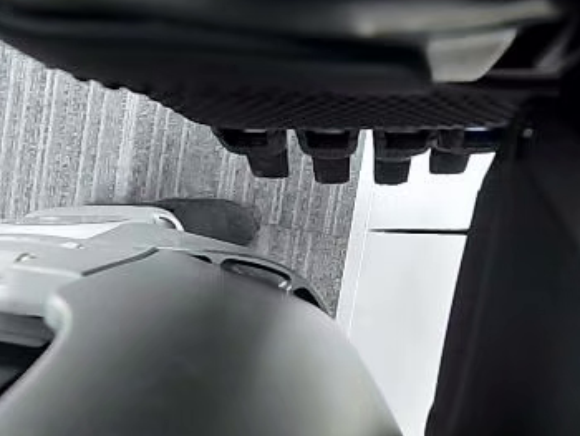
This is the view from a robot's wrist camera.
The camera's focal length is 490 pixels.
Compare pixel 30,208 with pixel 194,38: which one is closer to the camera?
pixel 194,38
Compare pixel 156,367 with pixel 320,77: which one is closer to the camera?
pixel 320,77
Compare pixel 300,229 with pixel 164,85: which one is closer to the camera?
pixel 164,85
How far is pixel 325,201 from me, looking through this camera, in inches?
25.2
